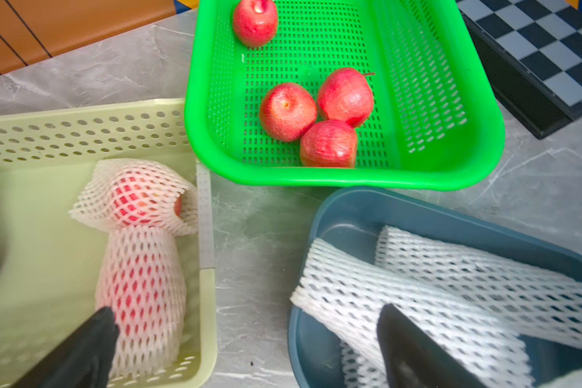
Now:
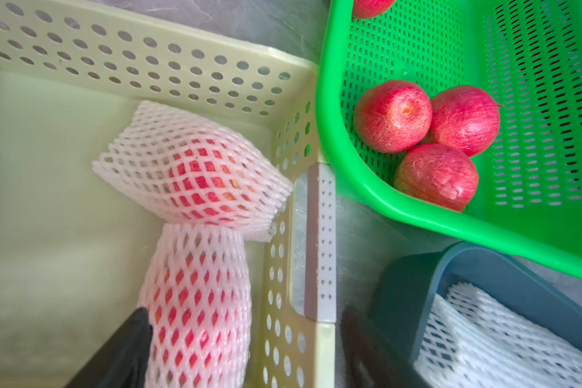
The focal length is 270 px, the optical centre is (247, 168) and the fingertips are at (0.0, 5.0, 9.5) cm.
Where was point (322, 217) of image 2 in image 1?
[200, 199]
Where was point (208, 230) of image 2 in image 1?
[130, 231]
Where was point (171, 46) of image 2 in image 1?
[96, 120]
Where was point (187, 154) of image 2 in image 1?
[114, 185]
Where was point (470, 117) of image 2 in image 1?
[340, 92]
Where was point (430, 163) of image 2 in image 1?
[312, 137]
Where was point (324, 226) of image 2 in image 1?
[201, 204]
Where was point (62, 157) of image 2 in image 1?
[53, 214]
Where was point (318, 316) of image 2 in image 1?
[200, 266]
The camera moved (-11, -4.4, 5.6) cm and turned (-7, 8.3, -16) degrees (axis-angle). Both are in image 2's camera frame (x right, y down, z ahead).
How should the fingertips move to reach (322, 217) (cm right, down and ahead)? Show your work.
Same point in image 1: (200, 199)
Lens distortion: small
Corrected for the turn = (200, 199) rotated by (7, -8.3, 16) degrees = (157, 147)
Shift in x = 157 - 322 = -165 px
Pixels from centre = 157 - 247 = -90 px
Depth = (focal length · move right - pixels from centre · move ahead) / shift = (270 · (-11) - (-90) · 5.6) / (-165) = (-2970 - (-504)) / (-165) = -2466 / (-165) = 14.9 cm
Right of the camera = (x - centre x) · depth / focal length = (322 - 247) · 14.9 / 270 = 4.1 cm
Down from the camera = (y - centre y) · depth / focal length = (217 - 168) · 14.9 / 270 = 2.7 cm
From the fingertips = (right, down, depth) - fingertips = (4.1, 2.7, 14.9) - (0.0, 5.0, 9.5) = (4.1, -2.3, 5.4) cm
Between the fingers? no
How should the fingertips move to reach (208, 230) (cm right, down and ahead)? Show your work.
Same point in image 1: (130, 231)
Lens distortion: small
Corrected for the turn = (130, 231) rotated by (7, -8.3, 16) degrees = (73, 159)
Shift in x = 73 - 208 = -135 px
Pixels from centre = 73 - 247 = -174 px
Depth = (focal length · move right - pixels from centre · move ahead) / shift = (270 · (-11) - (-174) · 5.6) / (-135) = (-2970 - (-974.4)) / (-135) = -1995.6 / (-135) = 14.8 cm
Right of the camera ≈ -2.1 cm
Down from the camera ≈ 3.2 cm
From the fingertips = (right, down, depth) - fingertips = (-2.1, 3.2, 14.8) - (0.0, 5.0, 9.5) = (-2.1, -1.8, 5.3) cm
Between the fingers? no
